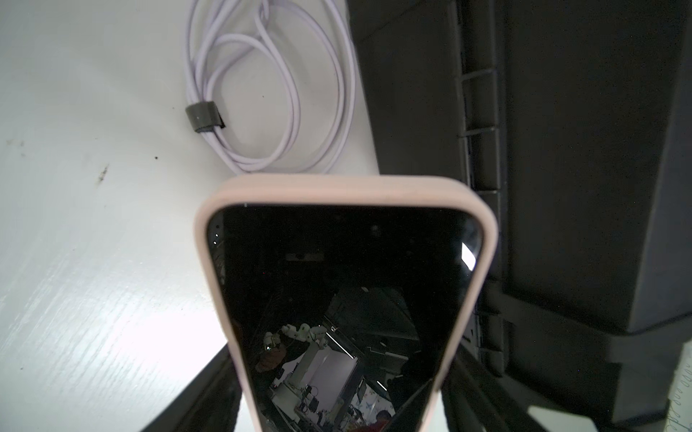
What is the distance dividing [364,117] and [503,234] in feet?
0.446

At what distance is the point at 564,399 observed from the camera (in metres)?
0.155

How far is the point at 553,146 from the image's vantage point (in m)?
0.114

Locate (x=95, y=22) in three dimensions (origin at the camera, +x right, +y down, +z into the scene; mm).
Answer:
(-121, -87, 119)

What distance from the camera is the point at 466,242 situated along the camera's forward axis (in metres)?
0.061

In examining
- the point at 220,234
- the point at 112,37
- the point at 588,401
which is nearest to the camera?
the point at 220,234

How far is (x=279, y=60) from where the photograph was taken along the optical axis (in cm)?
13.8

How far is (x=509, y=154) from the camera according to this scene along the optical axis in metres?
0.130

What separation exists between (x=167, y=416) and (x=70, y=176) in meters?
0.132

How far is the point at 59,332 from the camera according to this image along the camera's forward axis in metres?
0.129

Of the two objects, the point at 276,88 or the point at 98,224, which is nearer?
the point at 98,224

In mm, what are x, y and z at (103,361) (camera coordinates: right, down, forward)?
(-138, 82, 140)

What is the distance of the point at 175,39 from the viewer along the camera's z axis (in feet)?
0.447

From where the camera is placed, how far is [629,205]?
0.331 feet

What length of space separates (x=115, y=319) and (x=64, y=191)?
0.071 meters

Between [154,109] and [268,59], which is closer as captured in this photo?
[154,109]

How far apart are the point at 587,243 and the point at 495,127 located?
6.8 centimetres
